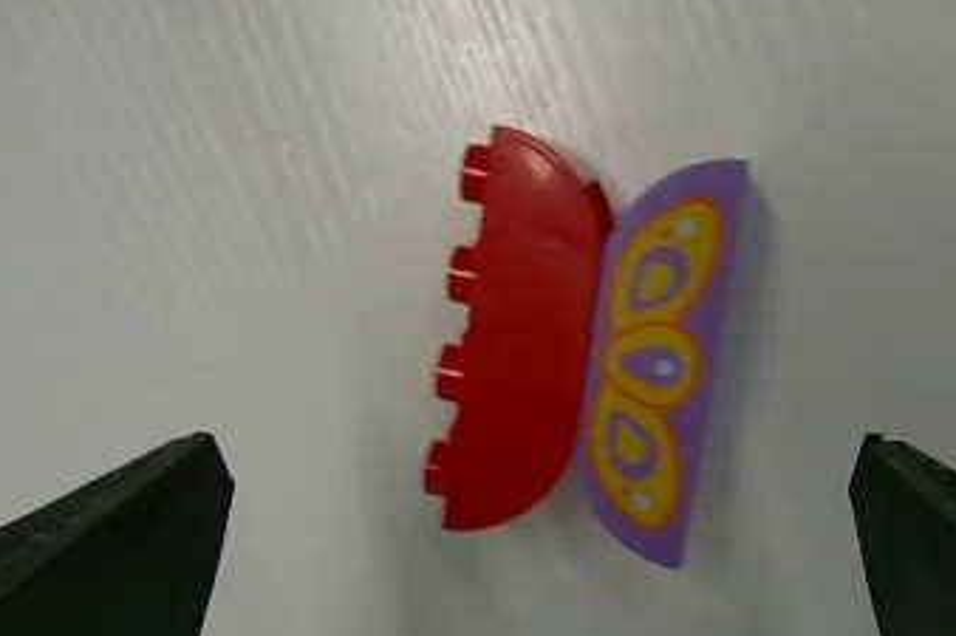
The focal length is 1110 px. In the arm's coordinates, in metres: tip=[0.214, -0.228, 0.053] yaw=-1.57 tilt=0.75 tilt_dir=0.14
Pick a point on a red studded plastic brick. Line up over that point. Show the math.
Red studded plastic brick: at (530, 275)
Spot straight below the gripper: (563, 435)
Error right in the image ≈ -0.004 m
Error up in the image ≈ 0.025 m
Image right, in the arm's axes = (cos(yaw), sin(yaw)) = (cos(-1.57), sin(-1.57)) = (0.001, -1.000)
Image up, in the arm's axes = (-sin(yaw), cos(yaw)) = (1.000, 0.001)
Move = error right × image right + error up × image up = -0.004 × (0.001, -1.000) + 0.025 × (1.000, 0.001) = (0.025, 0.004) m
New position = tip + move = (0.214, -0.228) + (0.025, 0.004) = (0.239, -0.224) m
Length of the move = √(0.025² + 0.004²) = 0.025 m
Lined up to begin with (within 0.02 m)? 0.025 ≥ 0.02, so no
